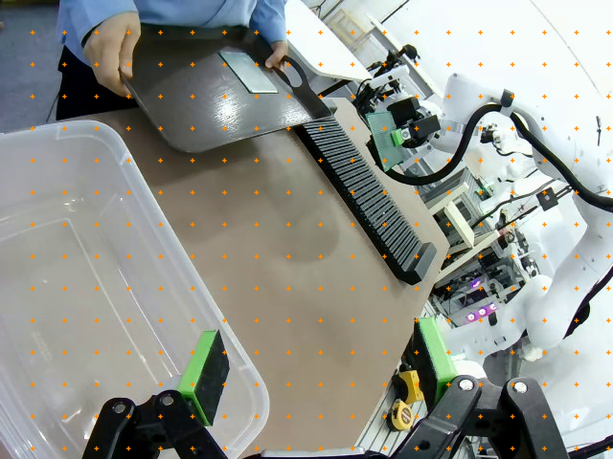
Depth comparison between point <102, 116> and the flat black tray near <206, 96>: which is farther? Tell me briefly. Looks like the flat black tray near <206, 96>.
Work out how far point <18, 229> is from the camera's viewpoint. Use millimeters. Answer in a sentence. It's 271 mm away.
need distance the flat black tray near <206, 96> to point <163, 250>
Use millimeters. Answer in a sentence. My estimate is 305 mm.
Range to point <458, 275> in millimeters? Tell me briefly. 2855 mm.
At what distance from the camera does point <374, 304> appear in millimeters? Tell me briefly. 634 mm or so.
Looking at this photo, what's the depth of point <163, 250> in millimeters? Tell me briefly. Somewhere near 297 mm.
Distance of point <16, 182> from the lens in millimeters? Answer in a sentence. The depth is 252 mm.
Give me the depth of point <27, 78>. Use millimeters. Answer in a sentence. It's 1177 mm away.
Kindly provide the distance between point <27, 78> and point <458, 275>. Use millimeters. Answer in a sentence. That's roughly 3387 mm.
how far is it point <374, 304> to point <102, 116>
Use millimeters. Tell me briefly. Best guess: 558 mm.
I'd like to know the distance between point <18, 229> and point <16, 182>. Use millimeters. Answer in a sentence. It's about 51 mm.
